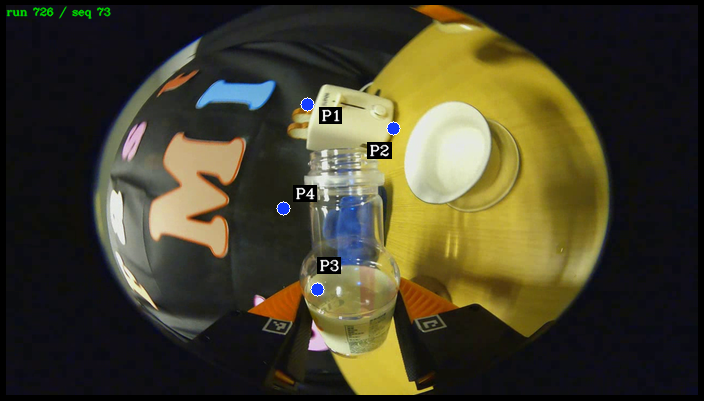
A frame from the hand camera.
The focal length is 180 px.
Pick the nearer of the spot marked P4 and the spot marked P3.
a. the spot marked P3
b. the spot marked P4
a. the spot marked P3
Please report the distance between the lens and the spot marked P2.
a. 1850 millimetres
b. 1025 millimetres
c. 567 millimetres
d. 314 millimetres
d. 314 millimetres
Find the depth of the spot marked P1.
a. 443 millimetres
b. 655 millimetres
a. 443 millimetres
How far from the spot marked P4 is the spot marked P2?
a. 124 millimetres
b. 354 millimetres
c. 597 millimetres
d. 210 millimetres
b. 354 millimetres
